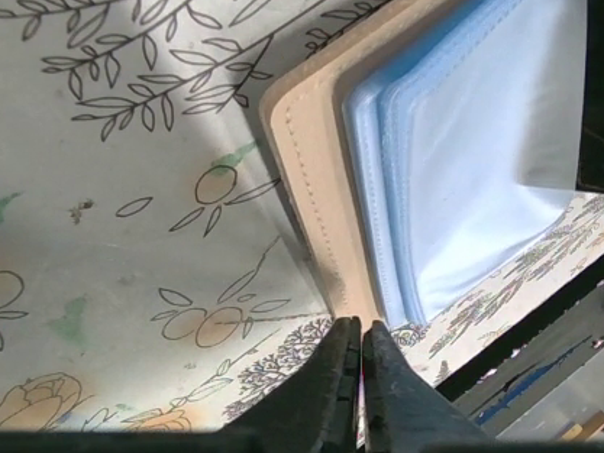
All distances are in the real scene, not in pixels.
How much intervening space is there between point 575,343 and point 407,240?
248 millimetres

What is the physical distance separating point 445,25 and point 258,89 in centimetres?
3.5

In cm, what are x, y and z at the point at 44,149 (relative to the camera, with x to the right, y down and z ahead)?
(-3.5, -1.0, 9.0)

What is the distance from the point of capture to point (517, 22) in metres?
0.116

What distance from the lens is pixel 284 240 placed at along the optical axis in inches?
5.26

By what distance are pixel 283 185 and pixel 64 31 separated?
0.167ft

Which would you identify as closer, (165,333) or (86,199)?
(86,199)

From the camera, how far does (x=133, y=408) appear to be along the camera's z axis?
0.476ft

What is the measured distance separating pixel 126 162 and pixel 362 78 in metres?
0.041

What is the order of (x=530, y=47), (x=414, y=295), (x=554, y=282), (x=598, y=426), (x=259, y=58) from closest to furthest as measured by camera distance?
1. (x=259, y=58)
2. (x=530, y=47)
3. (x=414, y=295)
4. (x=554, y=282)
5. (x=598, y=426)

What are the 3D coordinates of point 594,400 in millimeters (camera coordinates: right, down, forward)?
(279, 166, 560)

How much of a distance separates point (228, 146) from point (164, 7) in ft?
0.090

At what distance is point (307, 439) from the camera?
76 millimetres

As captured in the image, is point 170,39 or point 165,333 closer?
point 170,39

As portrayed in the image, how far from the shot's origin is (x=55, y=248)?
0.102m

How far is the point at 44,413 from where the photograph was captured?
12.8 centimetres

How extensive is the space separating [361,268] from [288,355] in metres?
0.035

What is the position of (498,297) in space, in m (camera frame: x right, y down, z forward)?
(0.075, 0.027, 0.229)

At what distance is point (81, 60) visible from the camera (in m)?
0.085

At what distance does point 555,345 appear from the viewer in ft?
1.061

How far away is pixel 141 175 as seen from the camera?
0.102 meters

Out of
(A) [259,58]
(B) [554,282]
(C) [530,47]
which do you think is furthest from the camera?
(B) [554,282]
